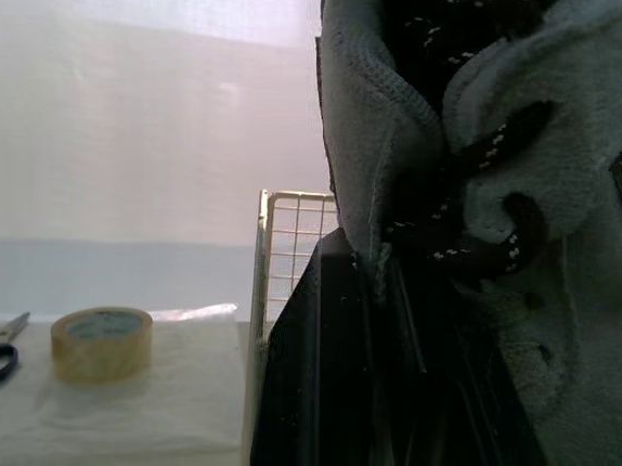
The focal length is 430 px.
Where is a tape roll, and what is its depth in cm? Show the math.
Position in the image: (101, 341)
Edges: (51, 345), (151, 345)
Size in the image = 151 − 51 = 100 px
True size ≈ 10.3 cm
Depth = focal length × true size ÷ size in the image = 430 × 10.3 ÷ 100 = 44.3 cm
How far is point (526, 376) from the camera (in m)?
0.077
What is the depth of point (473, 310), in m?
0.064
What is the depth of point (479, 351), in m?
0.060
